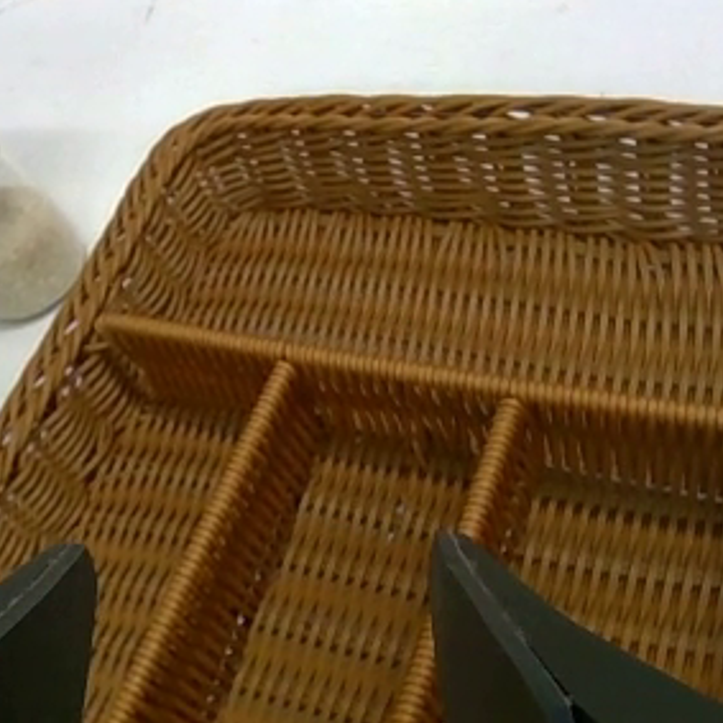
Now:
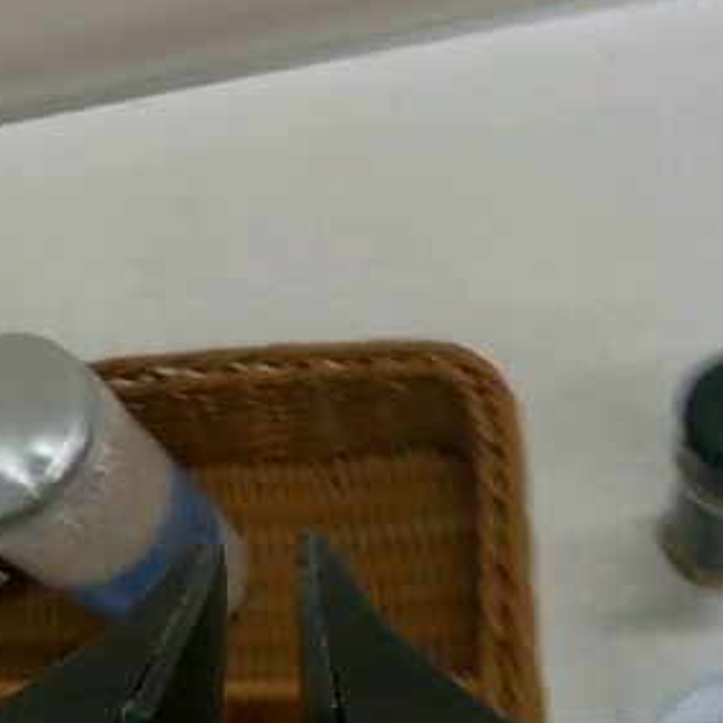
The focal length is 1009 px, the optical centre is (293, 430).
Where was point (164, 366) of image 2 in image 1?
[518, 109]
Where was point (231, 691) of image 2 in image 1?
[531, 390]
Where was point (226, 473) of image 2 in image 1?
[548, 243]
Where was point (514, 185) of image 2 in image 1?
out of view
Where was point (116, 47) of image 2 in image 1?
out of view
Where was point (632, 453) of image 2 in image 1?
out of view
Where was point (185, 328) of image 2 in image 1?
hidden
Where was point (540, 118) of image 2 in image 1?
out of view
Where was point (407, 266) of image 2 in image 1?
out of view
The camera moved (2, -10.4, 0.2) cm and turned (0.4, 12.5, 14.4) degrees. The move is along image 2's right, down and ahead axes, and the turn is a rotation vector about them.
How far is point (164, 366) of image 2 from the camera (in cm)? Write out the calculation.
In image 1: (518, 109)
Lens distortion: small
With the camera's turn undone = (518, 109) rotated by (-0.4, -12.5, -14.4) degrees = (212, 104)
Shift in y = 104 − 366 = -262 px
Pixels from centre = 104 − 430 = -326 px
Depth = (focal length × move down − pixels from centre × move ahead) / shift = (1009 × (-10.4) − (-326) × 0.2) / (-262) = (-10493.6 − (-65.2)) / (-262) = -10428.4 / (-262) = 39.8 cm
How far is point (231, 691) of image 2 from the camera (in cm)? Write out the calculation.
In image 1: (531, 390)
Lens distortion: small
With the camera's turn undone = (531, 390) rotated by (-0.4, -12.5, -14.4) degrees = (293, 369)
Shift in y = 369 − 691 = -322 px
Pixels from centre = 369 − 430 = -61 px
Depth = (focal length × move down − pixels from centre × move ahead) / shift = (1009 × (-10.4) − (-61) × 0.2) / (-322) = (-10493.6 − (-12.2)) / (-322) = -10481.4 / (-322) = 32.6 cm
